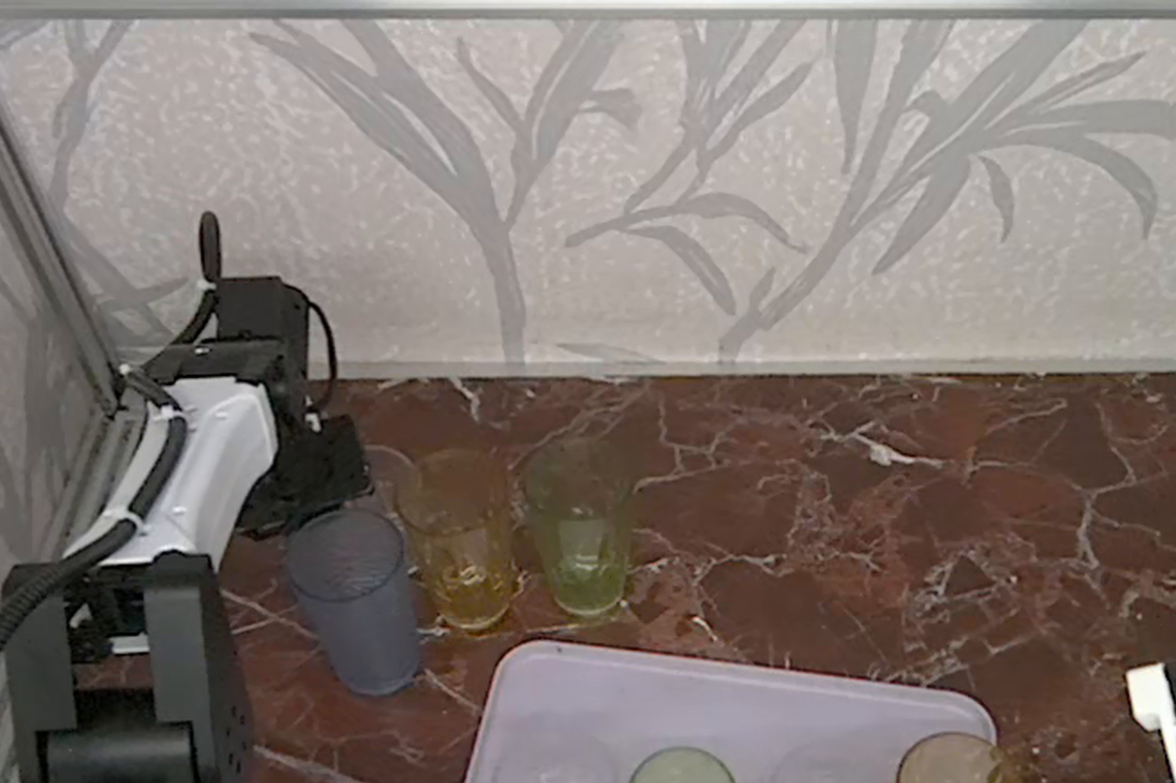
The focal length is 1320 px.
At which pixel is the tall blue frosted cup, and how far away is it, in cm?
(361, 590), 91.5 cm
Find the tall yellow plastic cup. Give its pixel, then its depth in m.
(472, 545), 1.003 m
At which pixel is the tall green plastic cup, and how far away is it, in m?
(585, 531), 1.003 m
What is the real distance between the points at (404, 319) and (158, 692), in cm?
68.1
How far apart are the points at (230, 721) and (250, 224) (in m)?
0.637
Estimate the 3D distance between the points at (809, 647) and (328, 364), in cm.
43.0
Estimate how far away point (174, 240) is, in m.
1.160
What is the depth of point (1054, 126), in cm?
108.7
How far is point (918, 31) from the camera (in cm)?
102.2
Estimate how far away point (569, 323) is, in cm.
124.6
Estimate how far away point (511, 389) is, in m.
1.240
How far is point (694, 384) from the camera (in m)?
1.246
